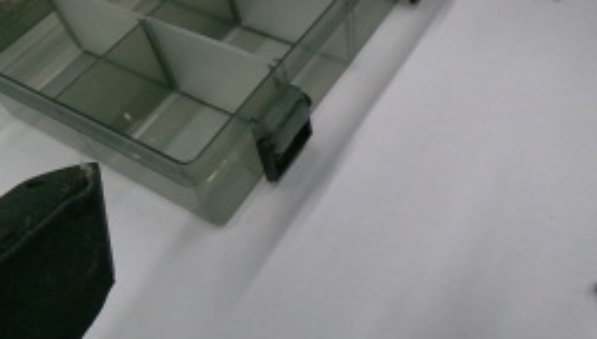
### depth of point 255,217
Approximately 19.1 centimetres.

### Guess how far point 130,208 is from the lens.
20.1 centimetres from the camera.

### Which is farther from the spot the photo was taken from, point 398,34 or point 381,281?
Point 398,34, by depth.

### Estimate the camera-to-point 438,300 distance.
Roughly 16.4 centimetres.

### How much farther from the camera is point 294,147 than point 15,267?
About 13.3 centimetres further away.

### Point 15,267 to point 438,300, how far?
Looks like 13.1 centimetres.

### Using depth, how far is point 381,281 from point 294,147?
Straight line: 6.1 centimetres.

